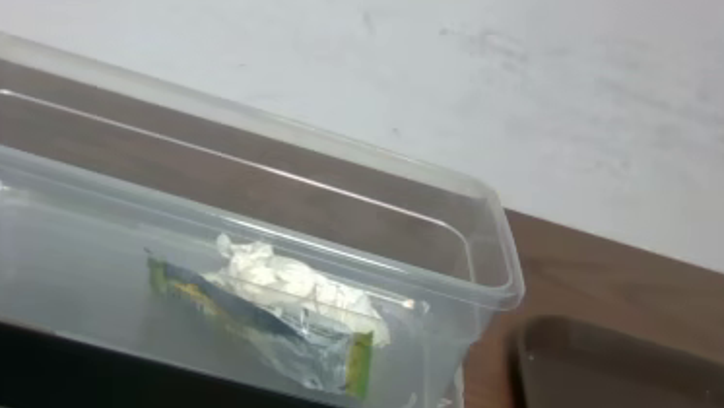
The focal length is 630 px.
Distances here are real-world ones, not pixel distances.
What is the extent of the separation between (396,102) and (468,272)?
0.283 metres

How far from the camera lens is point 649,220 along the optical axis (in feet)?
2.087

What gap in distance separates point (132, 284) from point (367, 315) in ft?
0.363

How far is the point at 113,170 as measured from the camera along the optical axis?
0.394 m

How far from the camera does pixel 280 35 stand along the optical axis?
576 mm

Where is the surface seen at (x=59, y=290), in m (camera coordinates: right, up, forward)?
(-0.145, -0.041, 0.296)

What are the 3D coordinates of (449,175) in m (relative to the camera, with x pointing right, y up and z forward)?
(0.053, 0.016, 0.387)

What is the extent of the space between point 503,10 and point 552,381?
32.2cm

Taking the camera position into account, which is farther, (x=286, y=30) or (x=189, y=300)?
(x=286, y=30)

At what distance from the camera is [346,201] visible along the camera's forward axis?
39.6 centimetres

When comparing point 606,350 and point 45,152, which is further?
point 606,350

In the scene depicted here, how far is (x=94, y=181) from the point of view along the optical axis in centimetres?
26.5

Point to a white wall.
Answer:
(598, 47)

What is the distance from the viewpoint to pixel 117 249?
0.922ft

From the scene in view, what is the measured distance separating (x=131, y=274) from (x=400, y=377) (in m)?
0.140

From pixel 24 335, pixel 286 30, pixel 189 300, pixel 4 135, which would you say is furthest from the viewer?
pixel 286 30

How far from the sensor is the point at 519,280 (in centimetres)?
29.4

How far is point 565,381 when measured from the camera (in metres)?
0.405
